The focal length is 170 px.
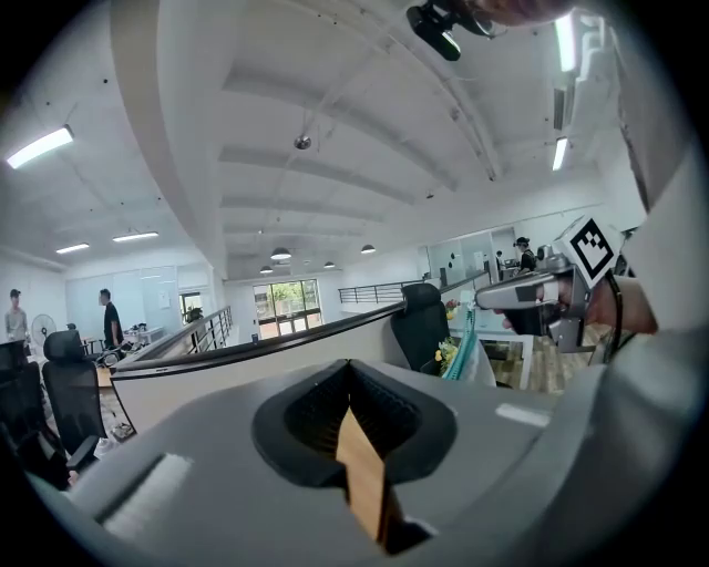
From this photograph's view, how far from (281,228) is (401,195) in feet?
13.247

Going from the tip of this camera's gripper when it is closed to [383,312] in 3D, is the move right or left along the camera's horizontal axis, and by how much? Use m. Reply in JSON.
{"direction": "right", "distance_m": 0.203}

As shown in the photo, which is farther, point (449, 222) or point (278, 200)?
point (449, 222)

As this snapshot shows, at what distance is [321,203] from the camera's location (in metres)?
4.681

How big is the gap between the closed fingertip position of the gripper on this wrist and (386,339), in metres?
0.941

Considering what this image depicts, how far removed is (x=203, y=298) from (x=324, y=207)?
4495mm

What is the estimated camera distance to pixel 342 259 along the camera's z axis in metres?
6.940

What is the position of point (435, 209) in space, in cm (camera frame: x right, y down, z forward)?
(279.4, -231.5, 487.2)

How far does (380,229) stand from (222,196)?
17.686 ft

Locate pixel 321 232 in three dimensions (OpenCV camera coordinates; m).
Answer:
(-1.047, -1.794, 5.973)

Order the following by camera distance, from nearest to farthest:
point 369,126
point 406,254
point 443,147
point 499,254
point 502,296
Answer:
1. point 502,296
2. point 369,126
3. point 443,147
4. point 499,254
5. point 406,254

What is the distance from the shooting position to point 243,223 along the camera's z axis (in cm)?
439.8

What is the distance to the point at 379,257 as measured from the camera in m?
6.372

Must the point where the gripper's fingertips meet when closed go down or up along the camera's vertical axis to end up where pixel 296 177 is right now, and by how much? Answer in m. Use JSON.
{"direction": "up", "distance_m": 2.326}

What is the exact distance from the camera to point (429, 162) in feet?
10.331

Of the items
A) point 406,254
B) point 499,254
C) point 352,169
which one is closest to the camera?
point 352,169

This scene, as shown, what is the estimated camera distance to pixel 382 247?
6.391 metres

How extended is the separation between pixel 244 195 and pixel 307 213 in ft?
6.002

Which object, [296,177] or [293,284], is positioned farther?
[293,284]

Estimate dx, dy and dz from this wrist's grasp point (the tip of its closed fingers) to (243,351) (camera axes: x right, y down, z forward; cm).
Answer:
(-44.2, 23.6, 47.1)

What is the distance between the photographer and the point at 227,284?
5474 mm

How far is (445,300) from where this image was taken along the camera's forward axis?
1.555 m

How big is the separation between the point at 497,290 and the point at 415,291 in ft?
2.966

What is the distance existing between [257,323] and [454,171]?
803.9cm

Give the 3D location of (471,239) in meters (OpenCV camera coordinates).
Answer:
(3.773, -1.276, 4.472)

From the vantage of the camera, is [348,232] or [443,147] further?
[348,232]

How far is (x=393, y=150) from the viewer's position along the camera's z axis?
2.500 metres
